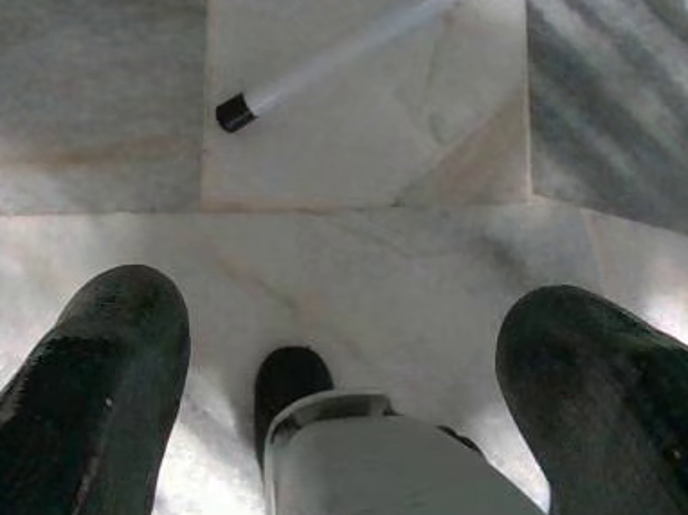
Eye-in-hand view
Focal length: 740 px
1. Quick sanity check: point (503, 180) more than 40 centimeters out from the camera?
yes
2. What is the distance between the camera and point (292, 213) in cm?
64.0
3. So how far away from us is point (595, 116) in this picture in cm?
68.5
4. What's the distance from my viewpoint to point (63, 368) in cm?
6.9
5. Please report the distance between the lens and point (80, 206). Use cm.
61.9
